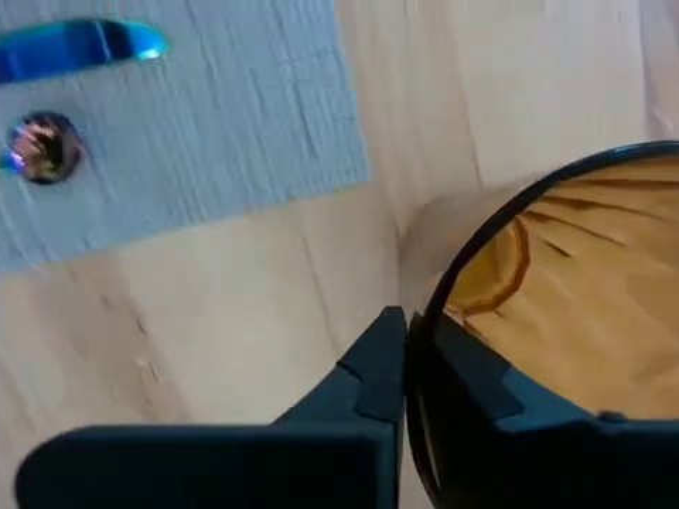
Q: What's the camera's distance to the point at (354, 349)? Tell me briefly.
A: From the lens, the point at (354, 349) is about 80 millimetres away.
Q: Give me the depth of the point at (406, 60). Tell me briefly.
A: The range from the camera to the point at (406, 60) is 217 millimetres.
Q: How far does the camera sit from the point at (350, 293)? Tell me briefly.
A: The point at (350, 293) appears at a camera distance of 239 millimetres.
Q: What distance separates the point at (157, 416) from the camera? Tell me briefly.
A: The distance from the camera to the point at (157, 416) is 252 millimetres.
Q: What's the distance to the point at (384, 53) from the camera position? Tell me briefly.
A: The point at (384, 53) appears at a camera distance of 216 millimetres.
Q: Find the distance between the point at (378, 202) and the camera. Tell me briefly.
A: The range from the camera to the point at (378, 202) is 230 millimetres.
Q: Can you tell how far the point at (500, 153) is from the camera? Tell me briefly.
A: The camera sees the point at (500, 153) at a depth of 230 millimetres.
